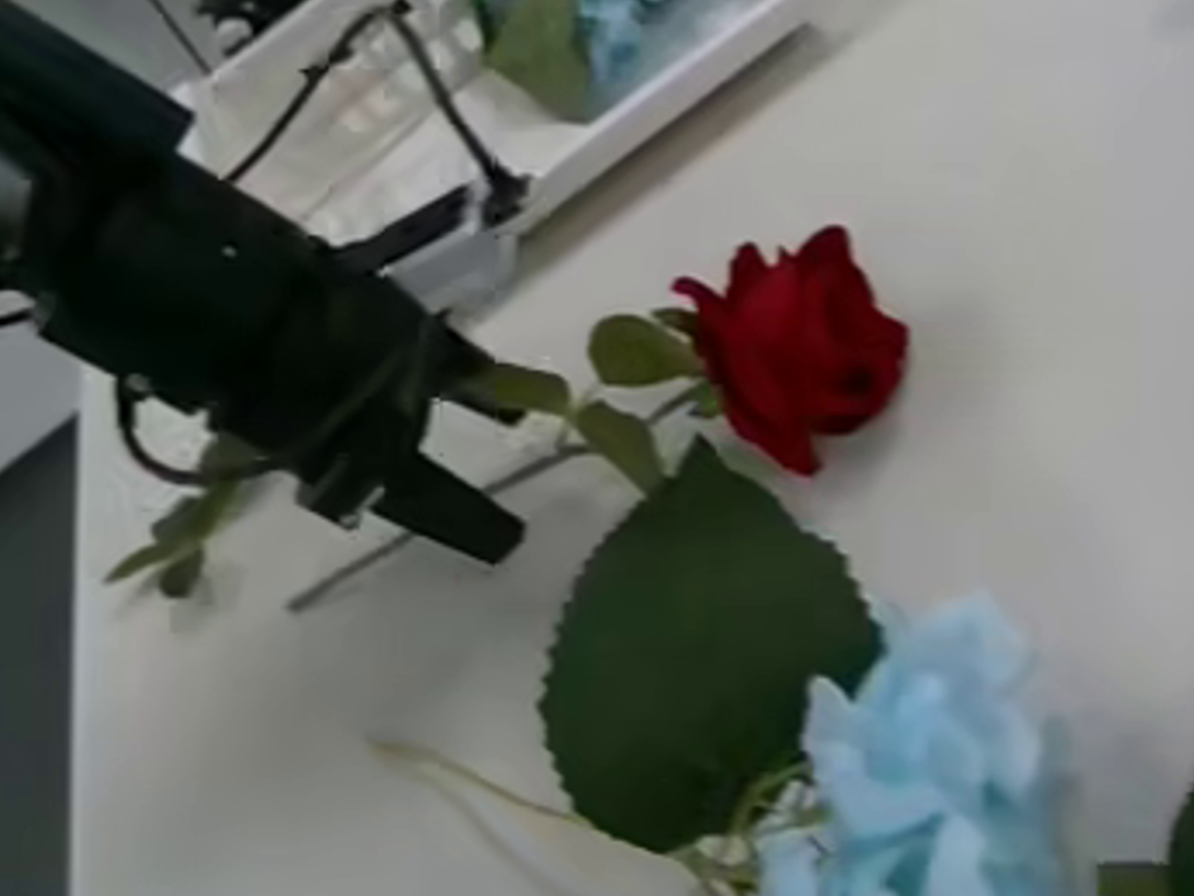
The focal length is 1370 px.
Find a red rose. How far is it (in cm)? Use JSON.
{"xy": [787, 354], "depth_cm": 50.6}
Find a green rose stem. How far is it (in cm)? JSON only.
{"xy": [320, 593], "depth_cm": 63.6}
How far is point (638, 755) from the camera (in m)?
0.342
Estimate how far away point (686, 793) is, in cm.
34.4
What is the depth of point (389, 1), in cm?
91.6
